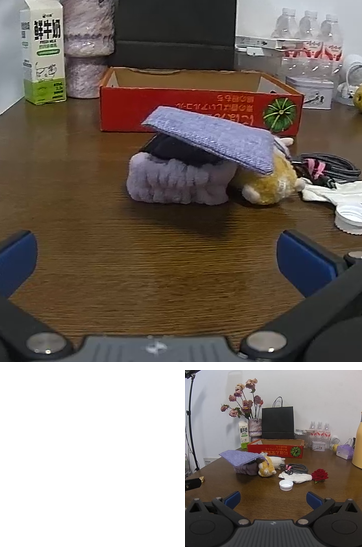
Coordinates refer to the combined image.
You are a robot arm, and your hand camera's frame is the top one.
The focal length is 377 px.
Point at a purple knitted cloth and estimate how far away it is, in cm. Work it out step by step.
Location: (213, 137)
Edge pixels: (156, 108), (273, 157)
Size in pixels = sqrt((273 - 156)**2 + (157 - 108)**2) = 127 px
Real size ~ 9.6 cm
Depth = focal length * real size / size in pixels = 377 * 9.6 / 127 = 28.5 cm
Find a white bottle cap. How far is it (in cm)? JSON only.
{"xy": [354, 219], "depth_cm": 31.4}
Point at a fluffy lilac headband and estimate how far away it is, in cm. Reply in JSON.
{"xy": [180, 181], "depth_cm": 34.4}
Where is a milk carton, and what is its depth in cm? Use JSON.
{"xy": [42, 49], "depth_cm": 72.3}
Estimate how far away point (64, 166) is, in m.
0.46
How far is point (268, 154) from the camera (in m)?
0.27
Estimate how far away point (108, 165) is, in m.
0.47
